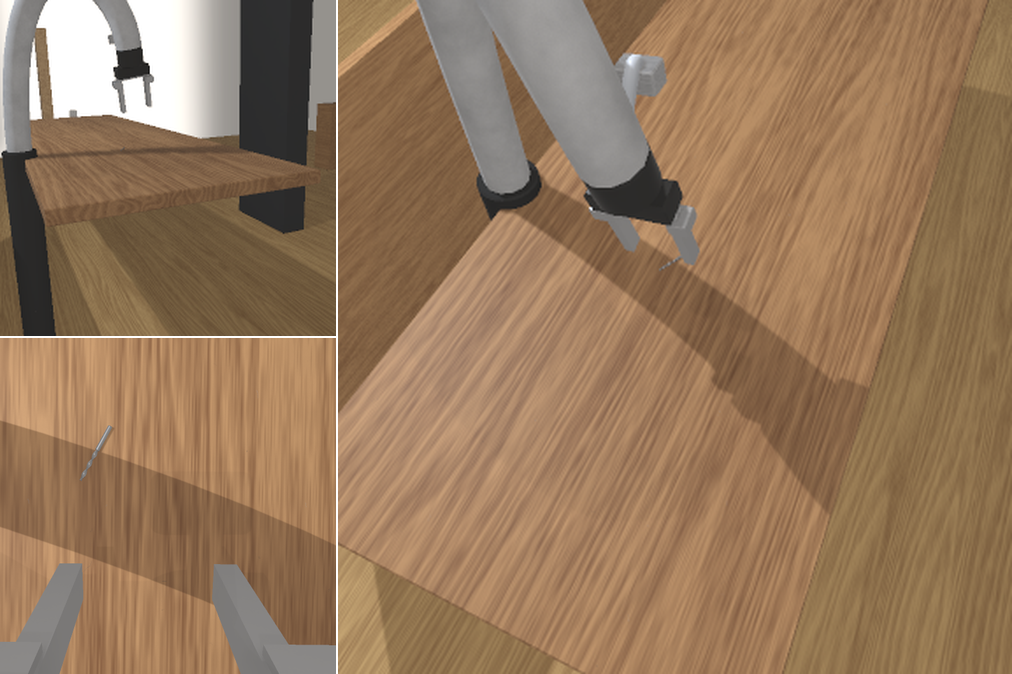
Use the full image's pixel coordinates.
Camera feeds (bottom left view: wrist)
The sideways correction needed to align the end effector with the drill bit is 3.8 cm to the left.
Pointing the TCP at the drill bit means moving it in the image up.
